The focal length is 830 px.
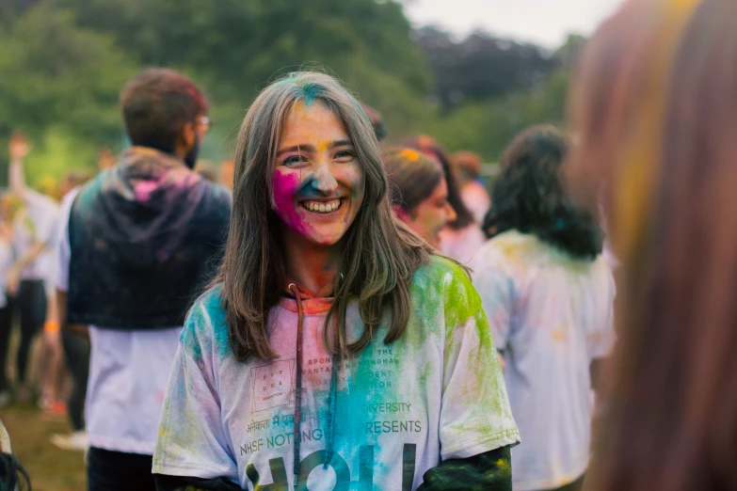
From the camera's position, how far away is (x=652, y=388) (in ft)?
3.09

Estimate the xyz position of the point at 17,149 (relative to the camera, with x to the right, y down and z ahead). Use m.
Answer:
(-3.57, -0.98, 8.40)

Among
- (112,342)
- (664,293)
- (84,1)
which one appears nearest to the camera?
(664,293)

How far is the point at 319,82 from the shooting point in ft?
7.11

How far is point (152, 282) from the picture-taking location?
3.27 meters

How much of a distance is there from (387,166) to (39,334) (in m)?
6.79

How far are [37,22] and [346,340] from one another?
2999cm

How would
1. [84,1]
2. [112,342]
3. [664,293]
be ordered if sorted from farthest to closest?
[84,1], [112,342], [664,293]

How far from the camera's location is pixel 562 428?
316 centimetres

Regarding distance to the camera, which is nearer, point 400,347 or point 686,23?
point 686,23

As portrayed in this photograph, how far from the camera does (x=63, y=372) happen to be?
299 inches

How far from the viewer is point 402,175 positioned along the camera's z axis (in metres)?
3.34

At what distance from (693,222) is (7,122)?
28.6 m

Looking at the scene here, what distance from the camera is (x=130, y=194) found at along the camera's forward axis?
334cm

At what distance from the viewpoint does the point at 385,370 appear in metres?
1.98

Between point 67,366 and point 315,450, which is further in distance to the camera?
point 67,366

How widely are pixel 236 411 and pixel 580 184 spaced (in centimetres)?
124

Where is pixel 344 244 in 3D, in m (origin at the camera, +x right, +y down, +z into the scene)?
(-0.07, 0.00, 2.22)

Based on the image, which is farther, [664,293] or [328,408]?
[328,408]

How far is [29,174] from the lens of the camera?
75.6ft

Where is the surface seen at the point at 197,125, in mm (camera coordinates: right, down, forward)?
(-735, -515, 3541)

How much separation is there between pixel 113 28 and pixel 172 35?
2772 mm

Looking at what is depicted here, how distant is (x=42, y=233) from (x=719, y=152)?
25.8 feet
